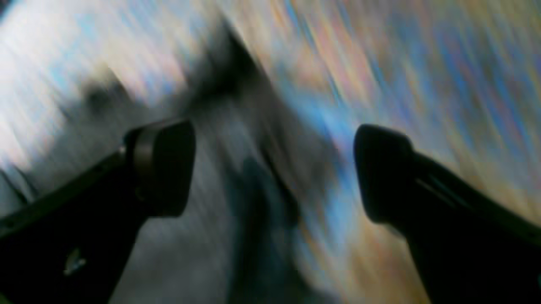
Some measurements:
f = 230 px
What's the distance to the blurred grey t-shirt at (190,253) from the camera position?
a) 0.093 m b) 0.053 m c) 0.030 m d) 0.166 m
d
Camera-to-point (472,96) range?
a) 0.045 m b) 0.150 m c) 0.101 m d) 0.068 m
b
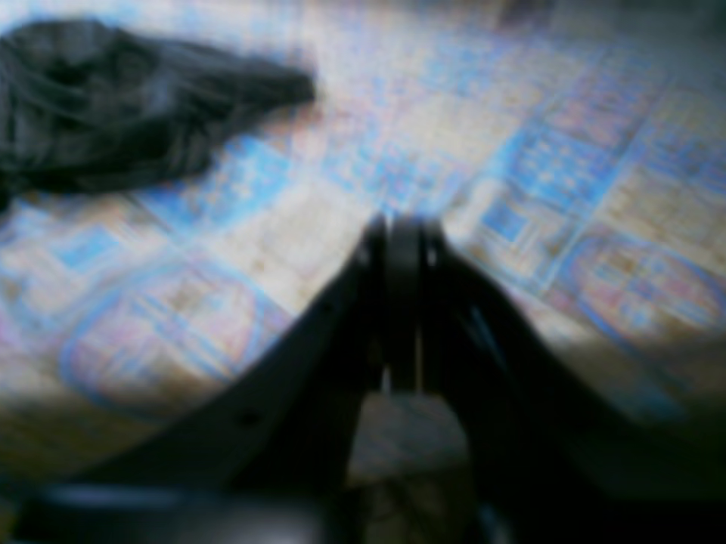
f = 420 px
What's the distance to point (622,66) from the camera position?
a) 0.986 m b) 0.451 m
b
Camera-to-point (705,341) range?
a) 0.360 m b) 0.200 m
b
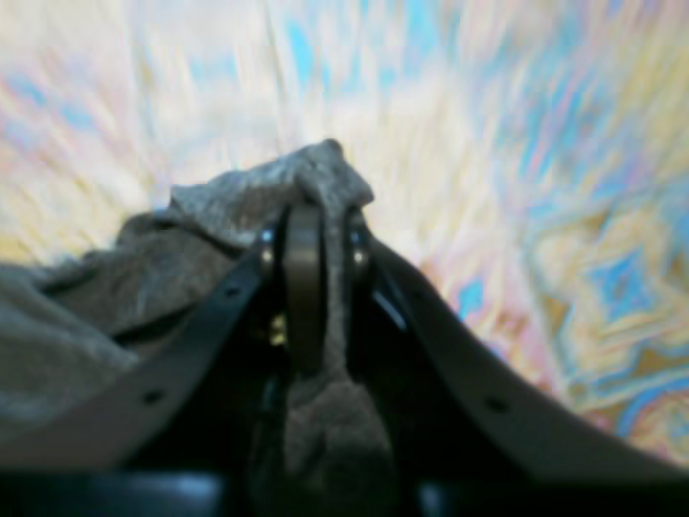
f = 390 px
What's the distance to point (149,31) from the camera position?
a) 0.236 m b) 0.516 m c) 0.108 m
a
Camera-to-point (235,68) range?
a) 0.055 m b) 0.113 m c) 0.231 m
c
